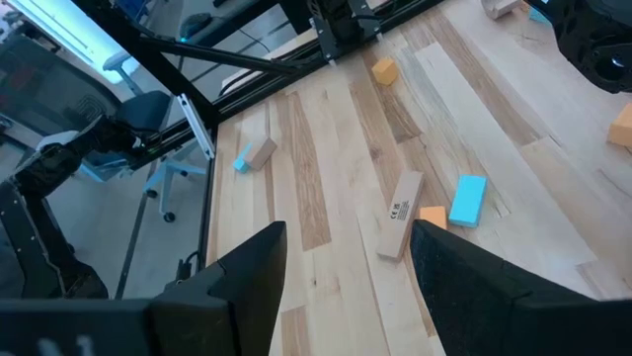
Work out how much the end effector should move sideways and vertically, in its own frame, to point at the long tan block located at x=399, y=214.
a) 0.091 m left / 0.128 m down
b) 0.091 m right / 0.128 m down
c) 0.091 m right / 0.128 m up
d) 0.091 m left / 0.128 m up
b
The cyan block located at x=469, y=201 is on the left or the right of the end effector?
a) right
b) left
a
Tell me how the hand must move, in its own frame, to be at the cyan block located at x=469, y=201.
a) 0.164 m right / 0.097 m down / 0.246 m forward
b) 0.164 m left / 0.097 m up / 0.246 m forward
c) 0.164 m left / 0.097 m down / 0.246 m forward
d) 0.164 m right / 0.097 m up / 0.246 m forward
a
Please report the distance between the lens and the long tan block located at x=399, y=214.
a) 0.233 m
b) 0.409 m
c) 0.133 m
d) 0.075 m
b
